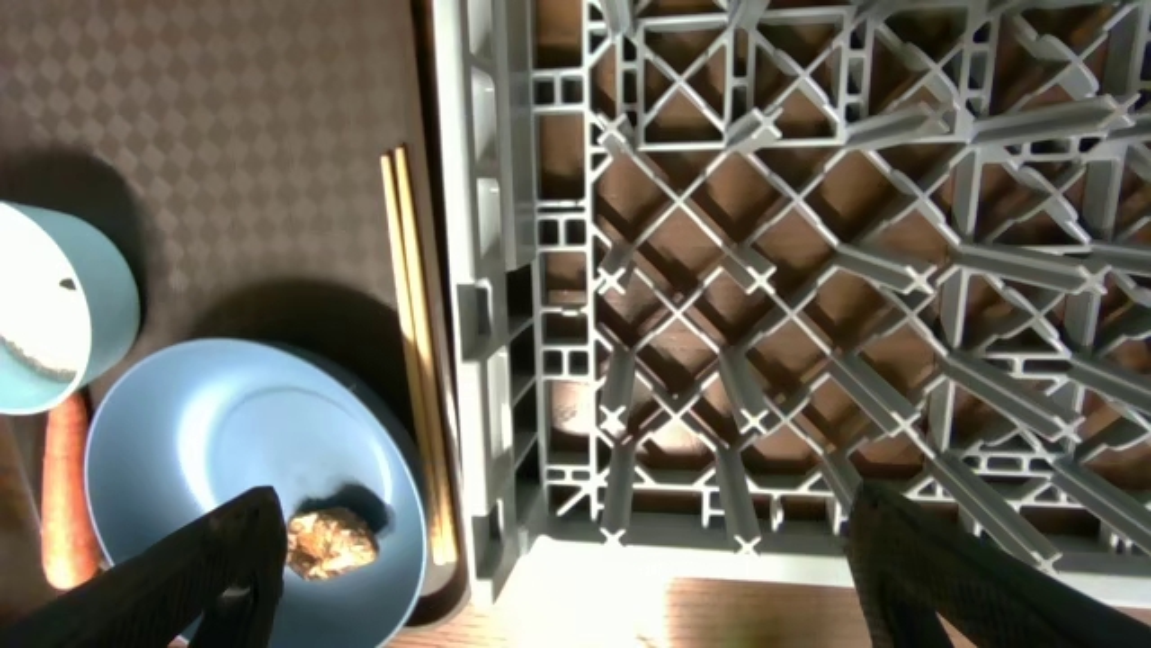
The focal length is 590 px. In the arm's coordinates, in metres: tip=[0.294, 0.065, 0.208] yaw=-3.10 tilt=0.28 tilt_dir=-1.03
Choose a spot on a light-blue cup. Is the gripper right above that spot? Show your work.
Light-blue cup: at (45, 233)
Spot straight below the gripper: (629, 311)
Error right in the image ≈ -0.298 m
Error up in the image ≈ 0.041 m
Image right, in the arm's axes = (cos(yaw), sin(yaw)) = (cos(-3.10), sin(-3.10)) = (-0.999, -0.042)
Image up, in the arm's axes = (-sin(yaw), cos(yaw)) = (0.042, -0.999)
Move = error right × image right + error up × image up = -0.298 × (-0.999, -0.042) + 0.041 × (0.042, -0.999) = (0.299, -0.028) m
New position = tip + move = (0.294, 0.065) + (0.299, -0.028) = (0.593, 0.037) m
Length of the move = √(0.299² + (-0.028)²) = 0.300 m
Lined up (within 0.02 m)? 0.300 ≥ 0.02, so no
